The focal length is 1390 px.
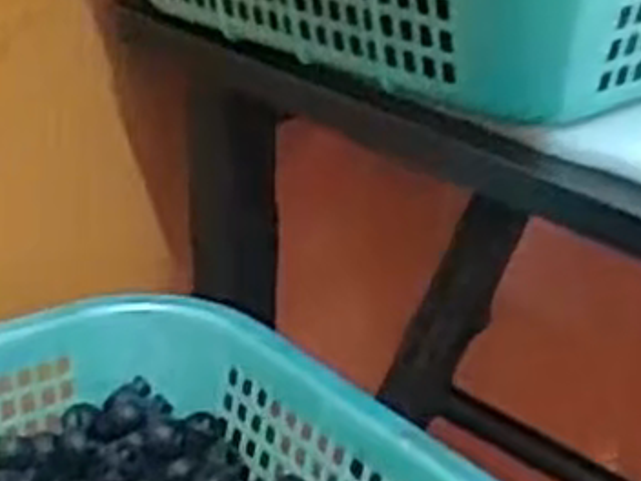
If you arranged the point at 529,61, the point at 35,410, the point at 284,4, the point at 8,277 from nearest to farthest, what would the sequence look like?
the point at 529,61
the point at 284,4
the point at 35,410
the point at 8,277

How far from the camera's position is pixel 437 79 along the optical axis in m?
0.495

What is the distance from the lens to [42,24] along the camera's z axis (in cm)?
64.2

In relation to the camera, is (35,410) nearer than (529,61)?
No

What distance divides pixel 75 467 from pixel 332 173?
41.3cm

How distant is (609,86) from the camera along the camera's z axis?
492 mm

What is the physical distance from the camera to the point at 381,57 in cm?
51.2

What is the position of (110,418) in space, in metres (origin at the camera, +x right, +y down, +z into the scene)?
(-0.090, 0.076, 0.600)

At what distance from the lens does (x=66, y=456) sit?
579mm

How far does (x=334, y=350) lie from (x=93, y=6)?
0.383m

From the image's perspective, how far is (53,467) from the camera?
0.571 m

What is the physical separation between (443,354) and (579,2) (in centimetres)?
22.2

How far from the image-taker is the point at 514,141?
499mm

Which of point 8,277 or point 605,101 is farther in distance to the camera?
point 8,277

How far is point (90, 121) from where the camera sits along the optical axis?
67.6 cm

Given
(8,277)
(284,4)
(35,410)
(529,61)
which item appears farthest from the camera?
(8,277)

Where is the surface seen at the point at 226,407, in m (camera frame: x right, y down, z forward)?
(-0.041, 0.073, 0.610)

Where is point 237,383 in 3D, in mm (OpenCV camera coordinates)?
(-36, 62, 606)

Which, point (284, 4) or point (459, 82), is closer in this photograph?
point (459, 82)

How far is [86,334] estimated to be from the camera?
61.5cm

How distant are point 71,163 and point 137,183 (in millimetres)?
36

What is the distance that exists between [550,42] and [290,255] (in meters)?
0.507

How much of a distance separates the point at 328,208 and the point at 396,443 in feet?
1.436
